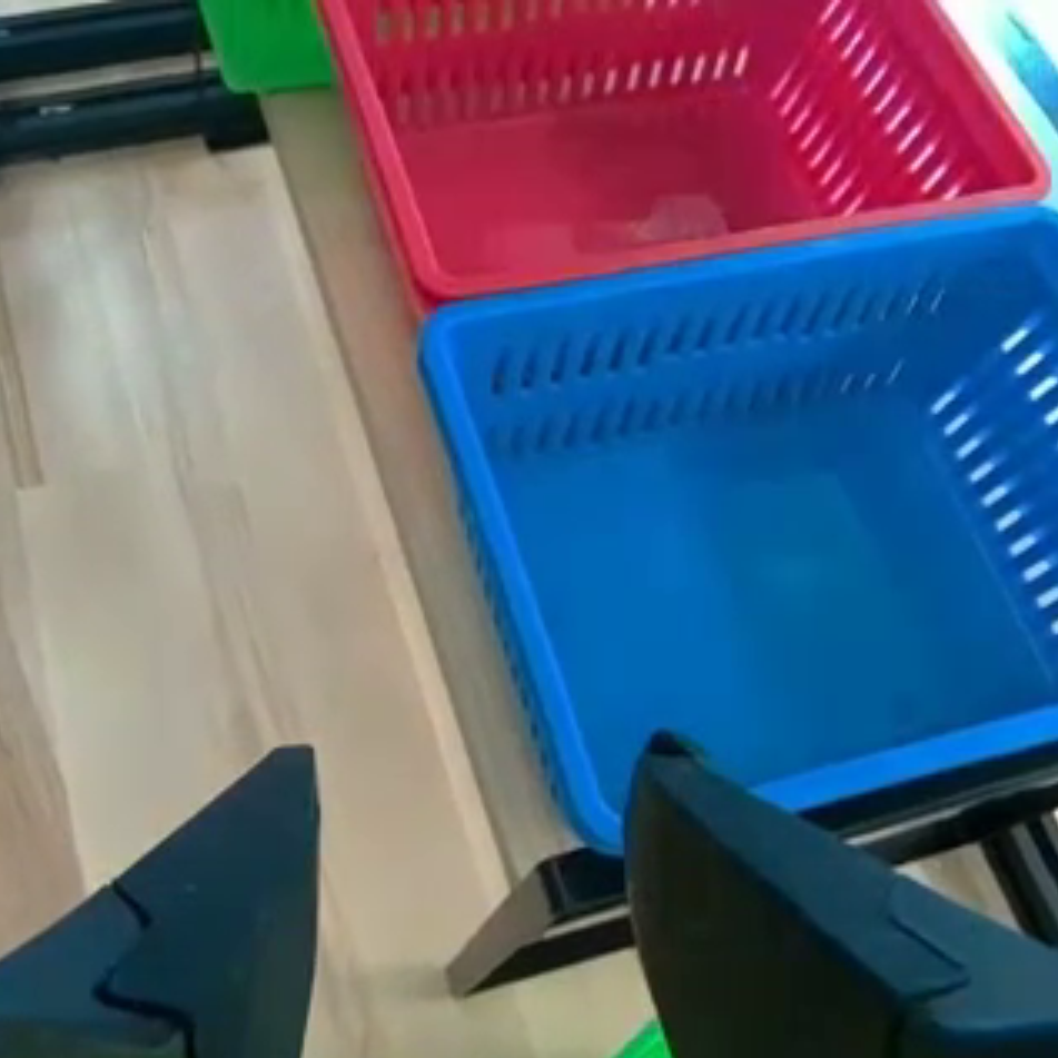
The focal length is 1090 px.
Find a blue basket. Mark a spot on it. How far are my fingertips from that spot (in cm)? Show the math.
Where the fingertips would meet: at (490, 787), depth ~ 10.9 cm
Blue basket: at (872, 539), depth ~ 29.8 cm
Ahead = object depth - fingertip depth = 29.8 - 10.9 = 18.9 cm
Right of the fingertips ~ 12.4 cm
Down from the fingertips ~ -3.6 cm
Straight-line distance = sqrt(ahead**2 + right**2 + down**2) = sqrt(18.9**2 + 12.4**2 + (-3.6)**2) = 22.9 cm
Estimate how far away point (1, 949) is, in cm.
36.8
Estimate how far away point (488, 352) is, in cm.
26.5
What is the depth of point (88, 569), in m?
0.429
